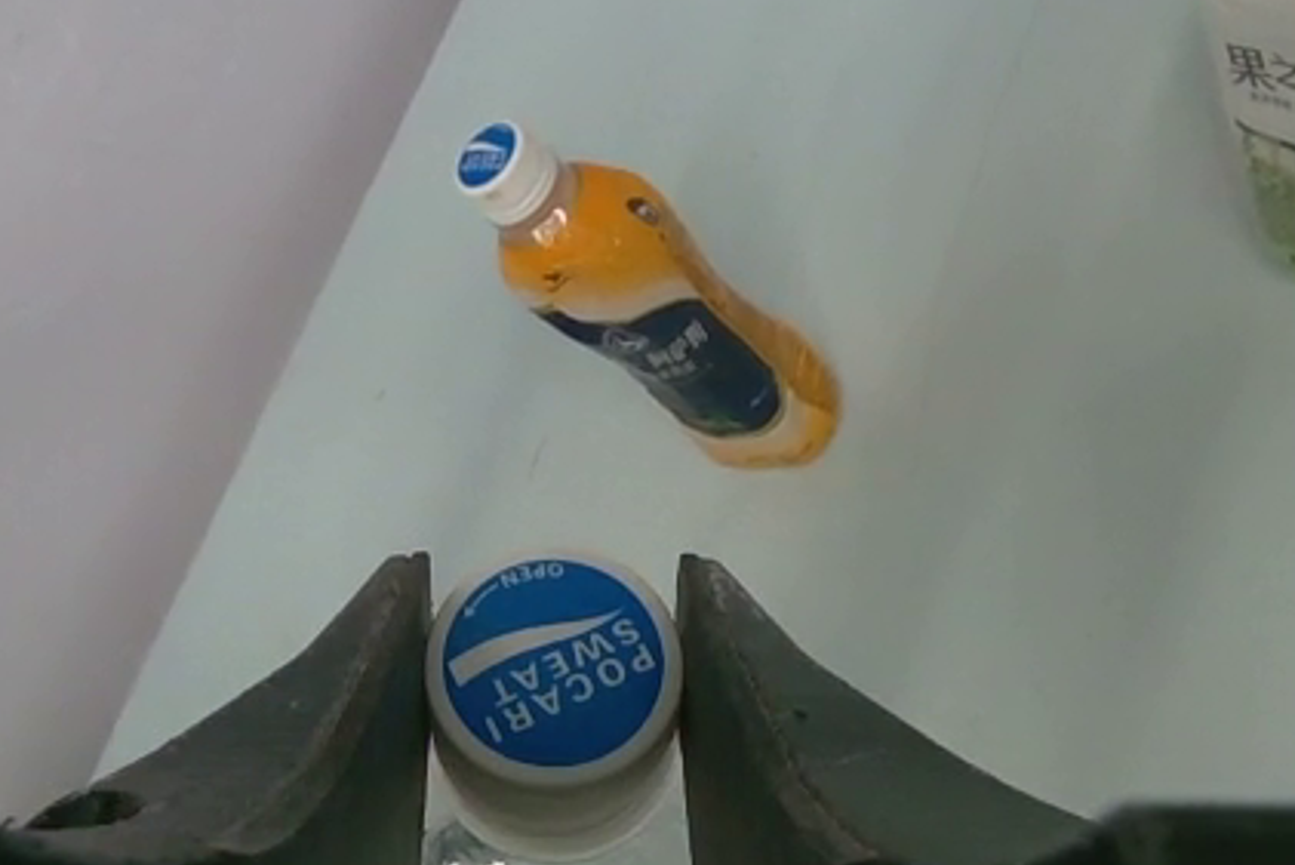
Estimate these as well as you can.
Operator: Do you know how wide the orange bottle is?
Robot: 5.1 centimetres.
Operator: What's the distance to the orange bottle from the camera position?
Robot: 41.3 centimetres.
